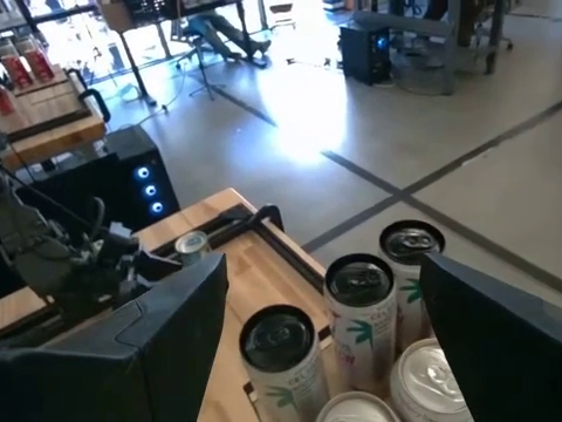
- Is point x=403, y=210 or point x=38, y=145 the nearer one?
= point x=38, y=145
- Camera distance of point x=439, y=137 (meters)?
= 2.70
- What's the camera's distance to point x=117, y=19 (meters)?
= 3.61
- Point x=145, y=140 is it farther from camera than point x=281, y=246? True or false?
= true
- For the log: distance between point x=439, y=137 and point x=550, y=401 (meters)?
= 2.91
